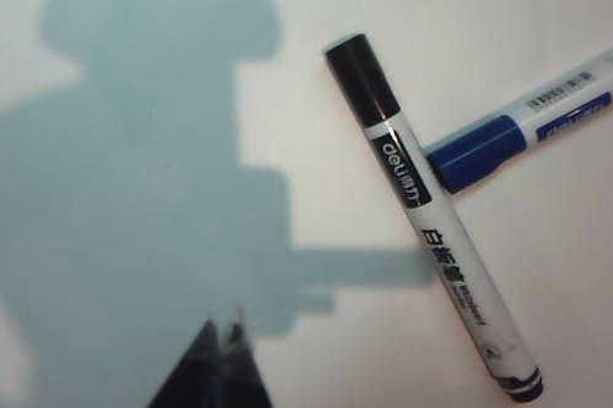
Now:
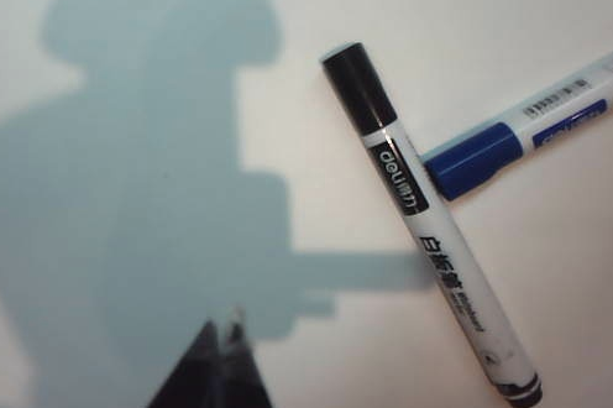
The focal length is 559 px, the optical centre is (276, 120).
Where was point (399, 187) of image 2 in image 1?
[402, 179]
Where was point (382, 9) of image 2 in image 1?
out of view
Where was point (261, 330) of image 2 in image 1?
[260, 328]
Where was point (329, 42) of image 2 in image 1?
[331, 33]
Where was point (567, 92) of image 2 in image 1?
[572, 84]
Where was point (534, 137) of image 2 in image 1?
[538, 130]
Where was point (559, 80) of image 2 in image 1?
[563, 72]
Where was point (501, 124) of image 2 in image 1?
[504, 117]
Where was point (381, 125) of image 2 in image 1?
[383, 117]
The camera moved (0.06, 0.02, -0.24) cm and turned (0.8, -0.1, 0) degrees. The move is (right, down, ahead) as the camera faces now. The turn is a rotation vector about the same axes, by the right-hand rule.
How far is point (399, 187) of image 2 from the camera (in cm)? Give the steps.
Same point in image 1: (402, 179)
Lens distortion: small
Without the rotation = (402, 179) rotated by (-0.8, 0.1, 0) degrees = (403, 187)
Parallax in x = 403 − 399 = 4 px, too small to triangulate
Depth by eye ≈ 19.5 cm
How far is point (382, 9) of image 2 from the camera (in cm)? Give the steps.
Same point in image 1: out of view, so can't triangulate
Depth by eye ≈ 21.0 cm
